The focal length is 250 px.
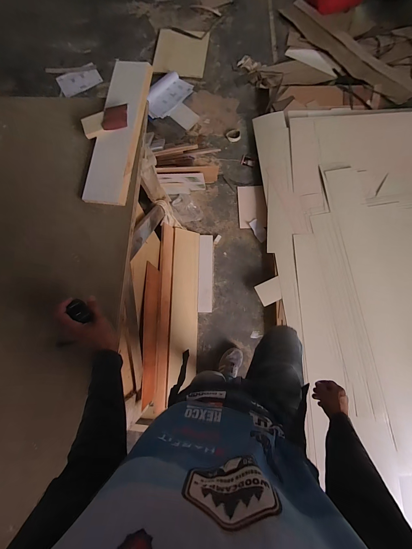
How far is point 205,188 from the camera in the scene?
1.554m

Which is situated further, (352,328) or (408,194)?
(408,194)

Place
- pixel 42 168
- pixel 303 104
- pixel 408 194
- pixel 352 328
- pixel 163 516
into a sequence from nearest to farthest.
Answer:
pixel 163 516 < pixel 42 168 < pixel 352 328 < pixel 408 194 < pixel 303 104

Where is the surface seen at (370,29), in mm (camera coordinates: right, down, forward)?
(1119, -1674, 1690)

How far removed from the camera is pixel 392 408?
114.0 centimetres

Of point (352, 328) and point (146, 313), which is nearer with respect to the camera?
point (146, 313)

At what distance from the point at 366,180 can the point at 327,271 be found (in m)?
0.586

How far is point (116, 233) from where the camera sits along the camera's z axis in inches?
26.49

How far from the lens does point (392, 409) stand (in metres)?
1.139

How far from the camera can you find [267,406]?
0.542 m

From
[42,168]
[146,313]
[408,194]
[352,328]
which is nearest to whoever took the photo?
[42,168]

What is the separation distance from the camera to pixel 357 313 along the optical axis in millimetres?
1251

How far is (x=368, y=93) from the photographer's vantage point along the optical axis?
154.8 centimetres

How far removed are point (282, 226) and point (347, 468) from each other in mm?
1144

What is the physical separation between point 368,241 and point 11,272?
66.04 inches

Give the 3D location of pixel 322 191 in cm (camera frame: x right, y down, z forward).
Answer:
(66.2, -47.5, 141.6)

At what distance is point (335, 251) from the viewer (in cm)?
135.2

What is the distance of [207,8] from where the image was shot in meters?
1.762

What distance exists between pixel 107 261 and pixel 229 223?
38.22 inches

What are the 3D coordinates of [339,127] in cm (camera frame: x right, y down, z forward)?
(79.1, -87.3, 147.3)

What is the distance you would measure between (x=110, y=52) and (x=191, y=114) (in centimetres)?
78.1

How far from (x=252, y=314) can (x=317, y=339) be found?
34.7cm

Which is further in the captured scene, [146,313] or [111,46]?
[111,46]
